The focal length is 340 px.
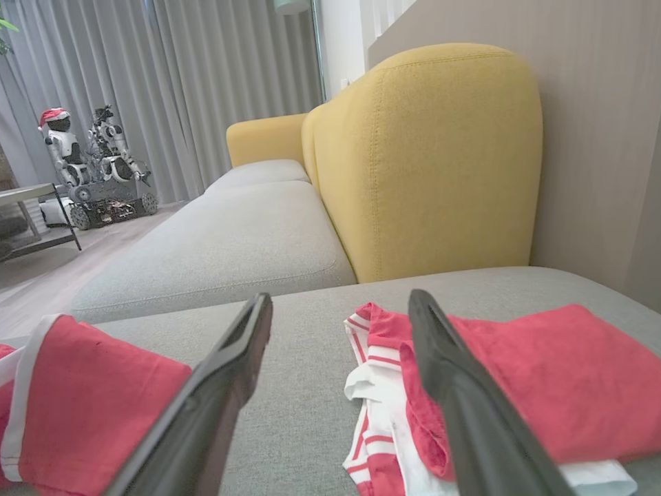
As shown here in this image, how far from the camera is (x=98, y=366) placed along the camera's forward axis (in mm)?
223

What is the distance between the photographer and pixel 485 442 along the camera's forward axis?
0.058 meters

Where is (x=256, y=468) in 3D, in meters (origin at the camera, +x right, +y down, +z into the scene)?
(-0.048, 0.143, 0.208)

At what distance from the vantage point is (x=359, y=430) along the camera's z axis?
221 millimetres

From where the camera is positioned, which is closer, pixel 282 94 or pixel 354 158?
pixel 354 158

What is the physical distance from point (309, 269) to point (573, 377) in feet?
1.574

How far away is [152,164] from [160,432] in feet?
13.365

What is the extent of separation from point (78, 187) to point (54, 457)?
3470 mm

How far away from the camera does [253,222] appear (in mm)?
871

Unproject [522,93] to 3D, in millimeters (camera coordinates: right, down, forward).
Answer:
(287, -231, 517)

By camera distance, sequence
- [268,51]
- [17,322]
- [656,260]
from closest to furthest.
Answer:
[656,260] → [17,322] → [268,51]

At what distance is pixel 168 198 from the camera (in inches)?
146.44

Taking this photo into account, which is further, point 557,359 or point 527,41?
point 527,41

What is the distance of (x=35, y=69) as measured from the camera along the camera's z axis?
10.564 feet

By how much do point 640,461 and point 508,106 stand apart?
481 mm

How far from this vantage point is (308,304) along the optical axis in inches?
16.70

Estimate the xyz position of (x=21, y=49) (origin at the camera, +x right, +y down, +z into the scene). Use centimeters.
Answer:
(-285.5, -183.5, 316.8)

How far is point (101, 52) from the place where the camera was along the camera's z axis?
10.720 ft

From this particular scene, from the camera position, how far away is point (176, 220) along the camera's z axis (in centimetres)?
105.6

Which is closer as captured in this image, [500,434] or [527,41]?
[500,434]

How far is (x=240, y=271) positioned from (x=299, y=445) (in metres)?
0.450

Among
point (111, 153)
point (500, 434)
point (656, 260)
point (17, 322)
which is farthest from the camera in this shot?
point (111, 153)

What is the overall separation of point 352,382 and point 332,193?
0.721 meters
